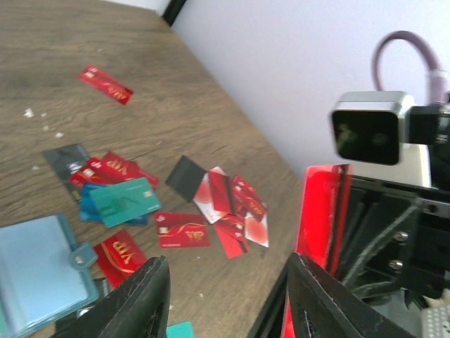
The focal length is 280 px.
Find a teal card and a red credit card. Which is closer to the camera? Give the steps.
Teal card: pixel (121, 202), depth ~ 36.7 cm
Red credit card: pixel (97, 79), depth ~ 47.7 cm
Comparison: 36.7 < 47.7
Closer: teal card
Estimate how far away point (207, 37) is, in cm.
79.6
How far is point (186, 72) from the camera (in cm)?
68.8
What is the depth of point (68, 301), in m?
0.263
